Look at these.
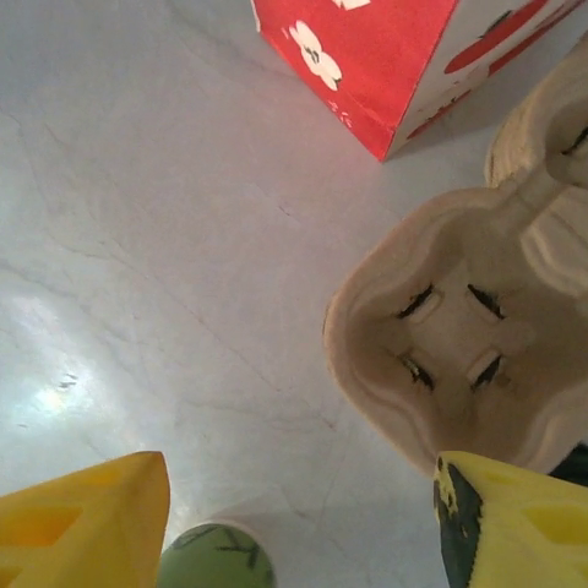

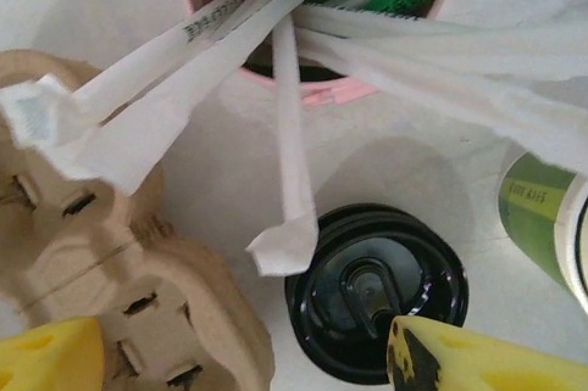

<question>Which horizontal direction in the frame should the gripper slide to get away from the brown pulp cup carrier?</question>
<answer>right</answer>
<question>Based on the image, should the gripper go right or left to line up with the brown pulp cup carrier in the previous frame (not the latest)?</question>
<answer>right</answer>
